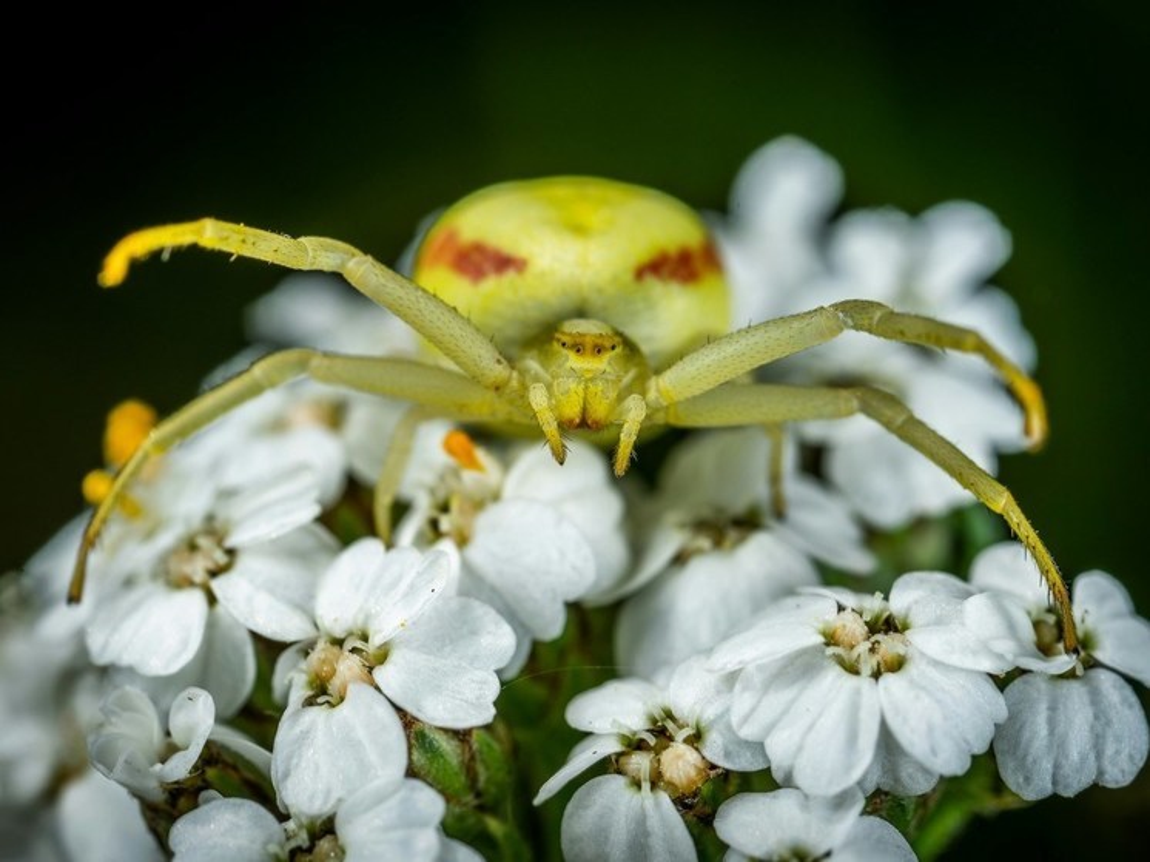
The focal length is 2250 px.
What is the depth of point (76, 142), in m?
0.058
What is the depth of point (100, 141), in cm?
5.8
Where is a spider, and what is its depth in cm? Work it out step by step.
Pixel: (569, 340)
Endpoints: (99, 278), (1039, 393)
Size in pixels = √((1039 − 99)² + (393 − 278)²) = 947 px
Actual size ≈ 1.8 cm
Depth = focal length × actual size ÷ size in pixels = 2250 × 1.8 ÷ 947 = 4.3 cm
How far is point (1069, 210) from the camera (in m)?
0.053
